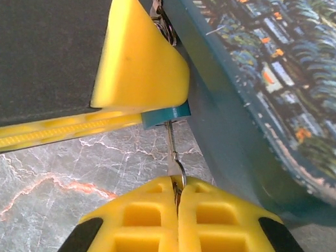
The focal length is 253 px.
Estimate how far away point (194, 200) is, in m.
0.073
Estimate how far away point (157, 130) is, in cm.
17.1
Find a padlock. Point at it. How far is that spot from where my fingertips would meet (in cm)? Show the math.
Where the fingertips would meet: at (180, 190), depth ≈ 9.3 cm
Padlock: at (164, 114), depth ≈ 8.8 cm
Ahead = object depth − fingertip depth = 8.8 − 9.3 = -0.5 cm
Right of the fingertips ≈ -0.6 cm
Down from the fingertips ≈ -2.9 cm
Total distance = √(ahead² + right² + down²) = √((-0.5)² + (-0.6)² + (-2.9)²) = 3.0 cm
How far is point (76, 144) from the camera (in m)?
0.185
